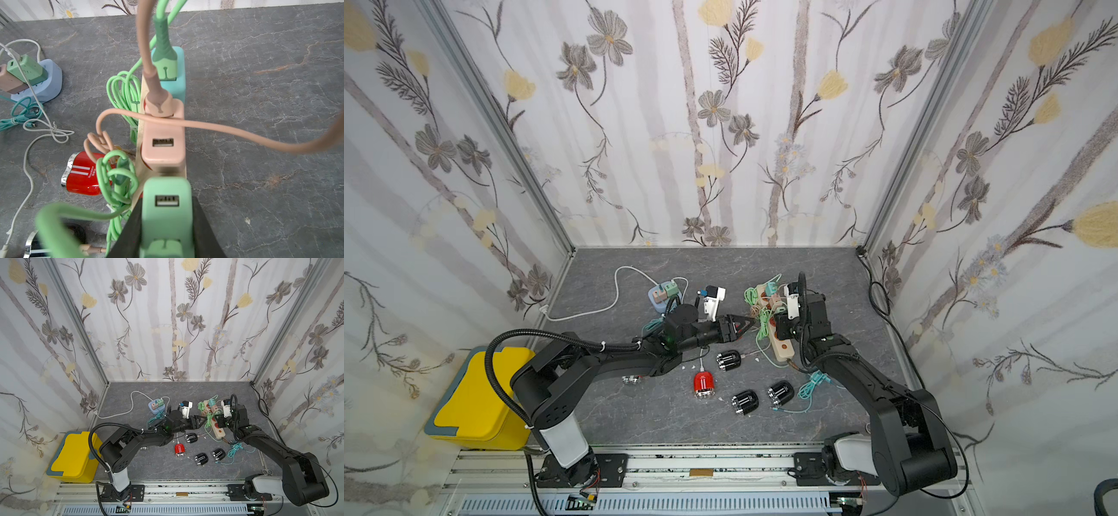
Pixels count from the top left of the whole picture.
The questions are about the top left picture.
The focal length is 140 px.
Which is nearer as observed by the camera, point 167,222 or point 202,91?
point 167,222

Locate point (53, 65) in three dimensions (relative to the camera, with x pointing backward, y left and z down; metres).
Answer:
(-0.313, 0.271, -0.136)

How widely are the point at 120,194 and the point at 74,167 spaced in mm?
131

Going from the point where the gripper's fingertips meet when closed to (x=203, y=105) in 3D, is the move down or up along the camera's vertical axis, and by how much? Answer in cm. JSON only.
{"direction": "up", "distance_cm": 8.6}

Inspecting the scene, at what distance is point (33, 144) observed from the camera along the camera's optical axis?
0.272 metres

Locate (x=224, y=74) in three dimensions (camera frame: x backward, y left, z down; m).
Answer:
(-0.267, -0.096, -0.093)

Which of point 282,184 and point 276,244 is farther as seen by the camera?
point 282,184

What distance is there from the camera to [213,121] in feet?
0.773

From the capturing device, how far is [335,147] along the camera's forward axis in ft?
0.646

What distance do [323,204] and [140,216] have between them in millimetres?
217

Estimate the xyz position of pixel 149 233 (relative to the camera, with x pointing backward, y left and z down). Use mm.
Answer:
(-71, 11, 48)

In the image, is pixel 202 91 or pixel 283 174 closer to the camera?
pixel 283 174

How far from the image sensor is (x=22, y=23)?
48.6 cm

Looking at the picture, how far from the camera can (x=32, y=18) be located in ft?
1.646

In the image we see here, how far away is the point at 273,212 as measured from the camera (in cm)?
18.1

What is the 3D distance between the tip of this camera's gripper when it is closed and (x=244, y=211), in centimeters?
13.7

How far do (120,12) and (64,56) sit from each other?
0.203m

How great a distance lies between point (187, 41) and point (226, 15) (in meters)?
0.108

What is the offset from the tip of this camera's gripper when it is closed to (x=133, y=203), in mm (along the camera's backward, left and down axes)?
(-11, 25, 3)

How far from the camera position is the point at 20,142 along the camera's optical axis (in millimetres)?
279

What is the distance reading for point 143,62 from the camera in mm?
62

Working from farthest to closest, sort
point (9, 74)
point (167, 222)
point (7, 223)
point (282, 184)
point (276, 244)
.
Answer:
point (9, 74)
point (7, 223)
point (282, 184)
point (276, 244)
point (167, 222)

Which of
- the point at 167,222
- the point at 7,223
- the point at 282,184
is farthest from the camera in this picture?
the point at 7,223

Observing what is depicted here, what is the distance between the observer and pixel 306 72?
0.802ft

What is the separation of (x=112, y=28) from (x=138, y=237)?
1.502ft

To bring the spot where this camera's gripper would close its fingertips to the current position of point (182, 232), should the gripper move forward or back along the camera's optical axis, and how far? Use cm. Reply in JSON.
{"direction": "back", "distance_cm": 2.4}

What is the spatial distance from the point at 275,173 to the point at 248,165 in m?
0.031
